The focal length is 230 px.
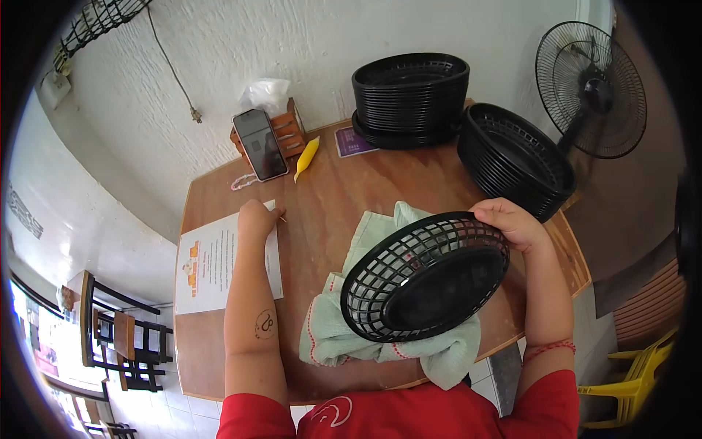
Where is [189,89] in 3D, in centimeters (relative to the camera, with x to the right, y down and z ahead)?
(-35.9, -29.9, 33.3)

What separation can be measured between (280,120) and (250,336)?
0.405m

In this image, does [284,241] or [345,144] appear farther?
[345,144]

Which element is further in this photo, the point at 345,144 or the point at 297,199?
the point at 345,144

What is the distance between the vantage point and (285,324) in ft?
1.073

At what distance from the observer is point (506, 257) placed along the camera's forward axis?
21.8cm

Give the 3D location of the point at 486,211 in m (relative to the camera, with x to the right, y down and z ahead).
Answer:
(0.161, -0.014, 0.232)

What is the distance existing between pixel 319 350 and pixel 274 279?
0.522ft

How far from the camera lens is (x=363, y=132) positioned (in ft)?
1.520

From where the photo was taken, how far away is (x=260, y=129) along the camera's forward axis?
412mm

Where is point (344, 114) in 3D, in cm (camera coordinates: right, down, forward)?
(-1.6, -28.2, 53.5)

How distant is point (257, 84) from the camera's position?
0.356 m

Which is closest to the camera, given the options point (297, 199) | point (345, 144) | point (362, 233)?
point (362, 233)

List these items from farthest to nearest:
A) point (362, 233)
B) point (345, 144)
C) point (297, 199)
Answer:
point (345, 144), point (297, 199), point (362, 233)

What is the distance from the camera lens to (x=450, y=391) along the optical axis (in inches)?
7.99

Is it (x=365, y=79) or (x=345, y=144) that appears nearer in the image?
(x=365, y=79)

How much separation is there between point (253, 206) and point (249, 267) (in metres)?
0.112

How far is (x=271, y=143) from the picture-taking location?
428 mm

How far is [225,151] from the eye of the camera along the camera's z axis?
524 millimetres

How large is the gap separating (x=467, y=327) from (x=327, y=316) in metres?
0.185

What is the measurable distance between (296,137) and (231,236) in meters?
0.260

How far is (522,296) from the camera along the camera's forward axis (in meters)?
0.278

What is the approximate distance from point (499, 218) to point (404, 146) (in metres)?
0.287
